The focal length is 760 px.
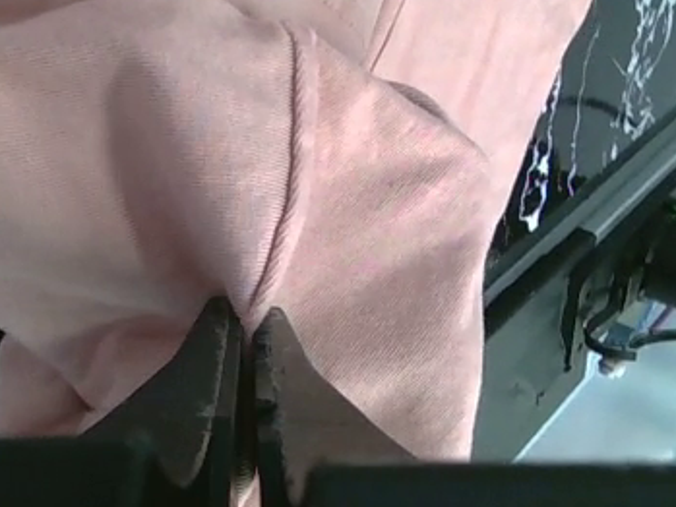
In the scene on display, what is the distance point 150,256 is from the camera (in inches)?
5.24

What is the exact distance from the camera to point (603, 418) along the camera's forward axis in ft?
1.959

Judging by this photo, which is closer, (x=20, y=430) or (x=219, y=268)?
(x=219, y=268)

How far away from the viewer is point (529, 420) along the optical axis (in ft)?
1.532

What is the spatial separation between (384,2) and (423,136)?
0.081 m

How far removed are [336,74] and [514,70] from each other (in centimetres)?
17.3

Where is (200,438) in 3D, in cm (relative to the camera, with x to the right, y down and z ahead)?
(-1.5, 2.0, 8.1)

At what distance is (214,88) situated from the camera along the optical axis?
0.126 metres

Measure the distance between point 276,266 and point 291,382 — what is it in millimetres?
34

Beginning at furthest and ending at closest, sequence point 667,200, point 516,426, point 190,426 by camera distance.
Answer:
point 667,200, point 516,426, point 190,426

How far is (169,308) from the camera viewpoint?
0.137 m

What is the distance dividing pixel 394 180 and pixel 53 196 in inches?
2.66

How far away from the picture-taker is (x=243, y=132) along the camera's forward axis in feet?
0.419

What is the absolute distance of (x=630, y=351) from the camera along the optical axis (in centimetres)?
50.7

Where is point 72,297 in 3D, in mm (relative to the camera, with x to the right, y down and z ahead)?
(-50, 8, 138)

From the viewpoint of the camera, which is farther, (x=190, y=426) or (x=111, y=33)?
(x=111, y=33)

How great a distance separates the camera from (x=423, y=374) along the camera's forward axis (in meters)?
0.159

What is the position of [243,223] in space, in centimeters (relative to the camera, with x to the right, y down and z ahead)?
(-1.6, -0.5, 12.6)

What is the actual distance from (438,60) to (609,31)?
0.153 metres

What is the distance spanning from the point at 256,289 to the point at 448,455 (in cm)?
6.1

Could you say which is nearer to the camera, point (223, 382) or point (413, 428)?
point (223, 382)

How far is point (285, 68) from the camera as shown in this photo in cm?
13.6

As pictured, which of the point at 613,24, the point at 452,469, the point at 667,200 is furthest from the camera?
the point at 667,200
